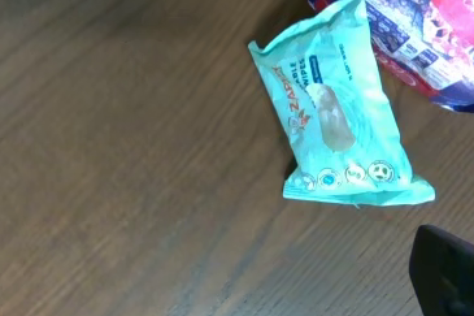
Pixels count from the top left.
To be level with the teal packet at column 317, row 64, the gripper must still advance 17.1 cm.
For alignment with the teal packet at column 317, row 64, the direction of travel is right.
